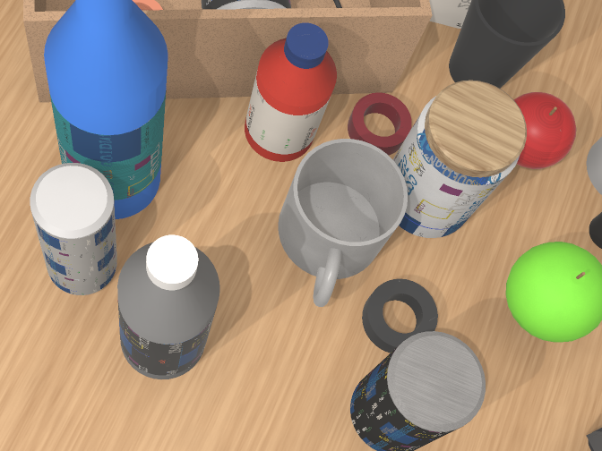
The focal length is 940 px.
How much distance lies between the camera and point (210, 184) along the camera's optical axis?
2.517 feet

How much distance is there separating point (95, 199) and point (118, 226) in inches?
5.45

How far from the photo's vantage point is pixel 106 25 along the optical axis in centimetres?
52.7

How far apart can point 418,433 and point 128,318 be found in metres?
0.203

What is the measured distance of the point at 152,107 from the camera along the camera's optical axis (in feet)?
1.974

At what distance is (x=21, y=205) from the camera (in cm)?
73.5

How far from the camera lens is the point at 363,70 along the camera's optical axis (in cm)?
78.3

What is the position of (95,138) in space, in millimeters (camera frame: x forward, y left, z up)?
(610, 133, 57)

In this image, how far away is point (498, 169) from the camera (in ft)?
2.175

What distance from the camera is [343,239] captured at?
2.509 ft

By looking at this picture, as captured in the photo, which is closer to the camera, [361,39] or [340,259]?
[340,259]

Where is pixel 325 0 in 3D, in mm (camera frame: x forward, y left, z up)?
(846, -22, 202)

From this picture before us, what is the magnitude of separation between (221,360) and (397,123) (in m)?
0.253

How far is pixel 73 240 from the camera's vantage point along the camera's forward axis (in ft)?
1.969

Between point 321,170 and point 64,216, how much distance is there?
23.2 centimetres

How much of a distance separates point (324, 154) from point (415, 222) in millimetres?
95

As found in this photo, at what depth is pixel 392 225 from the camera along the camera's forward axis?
715mm

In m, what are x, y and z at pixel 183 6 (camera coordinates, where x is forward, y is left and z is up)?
(0.820, 0.103, 0.191)

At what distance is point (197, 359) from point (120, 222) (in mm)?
130
